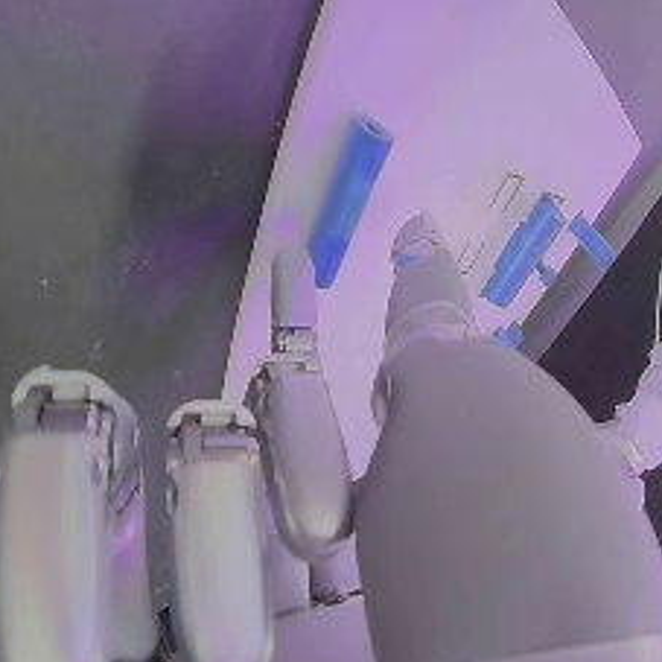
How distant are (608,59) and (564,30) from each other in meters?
0.073

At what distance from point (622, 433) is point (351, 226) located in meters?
0.400

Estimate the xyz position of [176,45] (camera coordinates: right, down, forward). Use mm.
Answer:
(-39, -57, 86)

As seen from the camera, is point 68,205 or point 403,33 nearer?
point 68,205

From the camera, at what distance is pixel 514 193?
0.198 metres

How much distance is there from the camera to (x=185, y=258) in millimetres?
130

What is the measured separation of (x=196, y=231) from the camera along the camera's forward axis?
127 mm

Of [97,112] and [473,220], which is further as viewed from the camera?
[473,220]

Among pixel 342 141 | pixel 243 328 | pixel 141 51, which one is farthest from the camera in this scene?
pixel 243 328

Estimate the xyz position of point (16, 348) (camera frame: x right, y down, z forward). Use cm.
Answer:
(-10.1, 0.3, 10.5)

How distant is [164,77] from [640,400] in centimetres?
47.2

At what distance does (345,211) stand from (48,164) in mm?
89

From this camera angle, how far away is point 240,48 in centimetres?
9.6

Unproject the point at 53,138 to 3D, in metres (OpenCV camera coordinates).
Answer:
(-0.068, -0.038, 0.081)

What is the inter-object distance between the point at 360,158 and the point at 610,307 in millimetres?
795

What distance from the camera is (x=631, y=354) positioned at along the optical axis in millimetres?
658

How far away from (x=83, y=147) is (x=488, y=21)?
0.140 metres

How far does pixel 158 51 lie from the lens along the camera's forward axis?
0.084 metres

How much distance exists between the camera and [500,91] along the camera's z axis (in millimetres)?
156

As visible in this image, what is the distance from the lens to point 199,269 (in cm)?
13.8

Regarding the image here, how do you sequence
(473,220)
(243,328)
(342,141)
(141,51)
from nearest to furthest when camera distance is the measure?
(141,51), (342,141), (243,328), (473,220)

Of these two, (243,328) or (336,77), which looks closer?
(336,77)

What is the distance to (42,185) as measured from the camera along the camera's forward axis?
0.279ft
